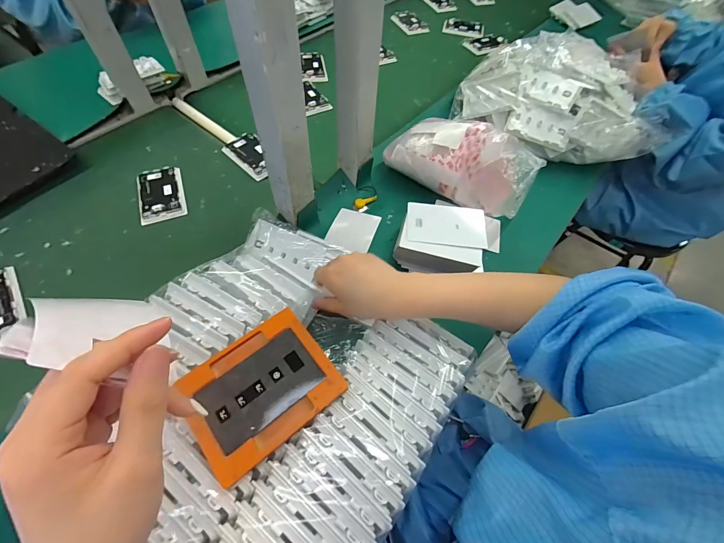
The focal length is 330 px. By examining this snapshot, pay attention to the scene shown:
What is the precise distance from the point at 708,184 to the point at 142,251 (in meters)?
0.879

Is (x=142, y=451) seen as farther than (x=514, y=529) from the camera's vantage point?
No

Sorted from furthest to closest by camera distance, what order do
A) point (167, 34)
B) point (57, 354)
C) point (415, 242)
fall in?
1. point (167, 34)
2. point (415, 242)
3. point (57, 354)

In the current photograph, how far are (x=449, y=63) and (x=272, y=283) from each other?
606mm

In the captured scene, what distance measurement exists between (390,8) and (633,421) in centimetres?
91.8

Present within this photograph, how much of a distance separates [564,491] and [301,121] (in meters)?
0.386

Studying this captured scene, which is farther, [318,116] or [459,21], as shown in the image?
[459,21]

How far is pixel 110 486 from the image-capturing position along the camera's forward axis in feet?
0.459

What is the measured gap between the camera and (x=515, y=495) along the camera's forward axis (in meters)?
0.243

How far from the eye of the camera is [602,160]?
0.507 meters

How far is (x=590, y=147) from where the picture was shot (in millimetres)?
494

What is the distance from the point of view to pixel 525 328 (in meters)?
0.310

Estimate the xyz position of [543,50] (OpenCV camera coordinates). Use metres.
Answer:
(0.272, -0.332, 0.494)

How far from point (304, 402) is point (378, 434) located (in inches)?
2.99

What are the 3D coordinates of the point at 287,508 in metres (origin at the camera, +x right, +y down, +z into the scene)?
(-0.063, 0.199, 0.276)

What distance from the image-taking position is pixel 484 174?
1.575 ft

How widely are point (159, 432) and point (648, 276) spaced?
0.370 metres

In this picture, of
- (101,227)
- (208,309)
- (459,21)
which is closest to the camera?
(208,309)

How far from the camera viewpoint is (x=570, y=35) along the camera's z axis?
507mm

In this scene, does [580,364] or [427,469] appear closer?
[580,364]

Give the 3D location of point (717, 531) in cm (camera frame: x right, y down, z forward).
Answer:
(15.6, 11.4, 14.4)

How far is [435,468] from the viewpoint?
1.434 feet

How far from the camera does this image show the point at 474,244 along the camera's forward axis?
430 millimetres
